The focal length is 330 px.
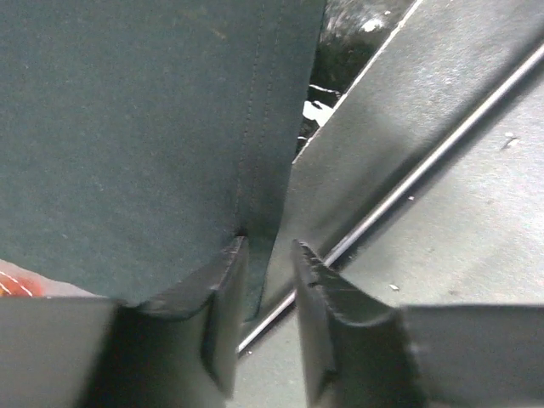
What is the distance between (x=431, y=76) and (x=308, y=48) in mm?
42

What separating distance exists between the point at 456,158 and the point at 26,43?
0.178m

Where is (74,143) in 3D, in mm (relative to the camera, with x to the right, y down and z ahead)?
(-93, -30, 153)

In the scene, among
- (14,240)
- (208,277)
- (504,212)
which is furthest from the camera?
(14,240)

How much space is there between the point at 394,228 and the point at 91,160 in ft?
0.454

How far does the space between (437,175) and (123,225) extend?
0.143 metres

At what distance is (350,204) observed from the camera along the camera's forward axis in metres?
0.131

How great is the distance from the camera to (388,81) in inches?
4.39

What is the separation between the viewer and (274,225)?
0.144 metres

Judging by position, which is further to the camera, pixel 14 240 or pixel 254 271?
pixel 14 240

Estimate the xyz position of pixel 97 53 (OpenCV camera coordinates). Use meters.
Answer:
(-0.072, -0.063, 0.133)

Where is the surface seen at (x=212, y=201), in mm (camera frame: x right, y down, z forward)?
(-27, -3, 147)

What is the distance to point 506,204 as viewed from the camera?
11.5cm

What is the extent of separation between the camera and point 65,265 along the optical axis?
7.33 inches

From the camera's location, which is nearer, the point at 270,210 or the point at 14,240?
the point at 270,210

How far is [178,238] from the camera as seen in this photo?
16.0cm

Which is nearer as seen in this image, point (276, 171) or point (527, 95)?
point (527, 95)

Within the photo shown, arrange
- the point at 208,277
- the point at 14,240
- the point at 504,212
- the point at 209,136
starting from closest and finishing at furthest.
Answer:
the point at 208,277
the point at 504,212
the point at 209,136
the point at 14,240

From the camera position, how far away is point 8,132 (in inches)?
6.28

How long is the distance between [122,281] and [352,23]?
0.544 ft

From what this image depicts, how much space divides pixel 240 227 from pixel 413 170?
75mm

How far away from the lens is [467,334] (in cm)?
3.1

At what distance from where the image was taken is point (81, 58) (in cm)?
13.6
